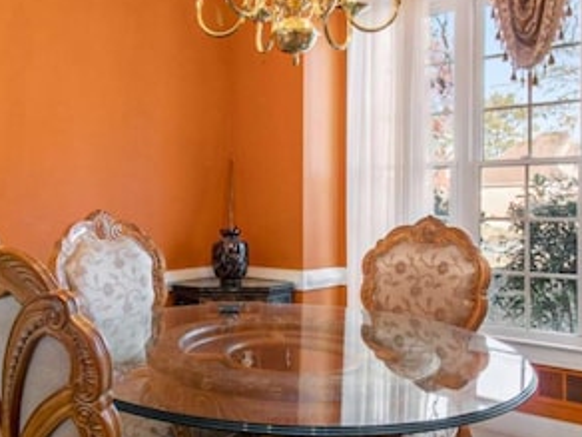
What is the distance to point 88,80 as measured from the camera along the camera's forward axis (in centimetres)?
298

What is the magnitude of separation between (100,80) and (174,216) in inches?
34.5

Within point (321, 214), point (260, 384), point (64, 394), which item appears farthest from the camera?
point (321, 214)

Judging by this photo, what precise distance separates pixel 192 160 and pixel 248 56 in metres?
0.78

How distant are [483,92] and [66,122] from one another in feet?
7.25

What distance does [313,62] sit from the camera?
3.63 m

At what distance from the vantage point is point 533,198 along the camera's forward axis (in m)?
3.25

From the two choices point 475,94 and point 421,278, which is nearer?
point 421,278

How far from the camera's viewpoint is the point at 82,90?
296 cm

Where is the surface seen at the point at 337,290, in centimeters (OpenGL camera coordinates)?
(28, -45, -380)

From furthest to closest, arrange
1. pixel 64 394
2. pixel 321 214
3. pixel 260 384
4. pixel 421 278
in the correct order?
pixel 321 214
pixel 421 278
pixel 260 384
pixel 64 394

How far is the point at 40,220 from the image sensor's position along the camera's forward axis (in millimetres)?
2781

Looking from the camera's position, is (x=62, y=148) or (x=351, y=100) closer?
(x=62, y=148)

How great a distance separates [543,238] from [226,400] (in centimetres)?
242

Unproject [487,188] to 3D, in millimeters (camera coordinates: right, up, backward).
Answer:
(1060, 163, -3380)

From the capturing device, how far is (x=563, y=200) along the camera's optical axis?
3.17 m

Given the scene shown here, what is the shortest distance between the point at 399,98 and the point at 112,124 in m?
1.61

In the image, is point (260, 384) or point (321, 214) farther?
point (321, 214)

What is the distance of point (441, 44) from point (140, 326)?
2.35 m

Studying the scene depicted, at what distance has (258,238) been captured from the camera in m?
3.76

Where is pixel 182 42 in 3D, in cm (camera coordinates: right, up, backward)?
(-65, 103, -351)

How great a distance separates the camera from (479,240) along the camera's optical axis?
340 cm

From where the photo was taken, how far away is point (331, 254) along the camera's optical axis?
12.4 feet
